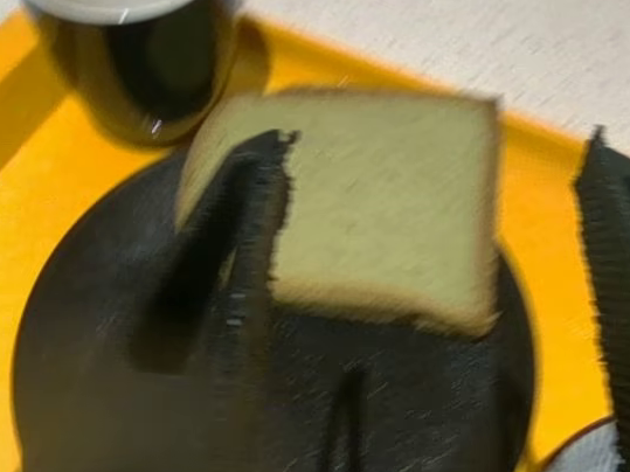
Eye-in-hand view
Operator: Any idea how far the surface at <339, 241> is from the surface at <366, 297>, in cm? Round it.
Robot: 3 cm
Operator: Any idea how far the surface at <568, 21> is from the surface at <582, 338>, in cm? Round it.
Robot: 20 cm
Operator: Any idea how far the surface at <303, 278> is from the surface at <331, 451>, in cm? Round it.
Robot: 7 cm
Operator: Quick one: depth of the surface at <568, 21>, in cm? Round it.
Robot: 43 cm
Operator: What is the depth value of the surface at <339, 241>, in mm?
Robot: 316 mm
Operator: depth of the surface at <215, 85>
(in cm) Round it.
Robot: 34 cm
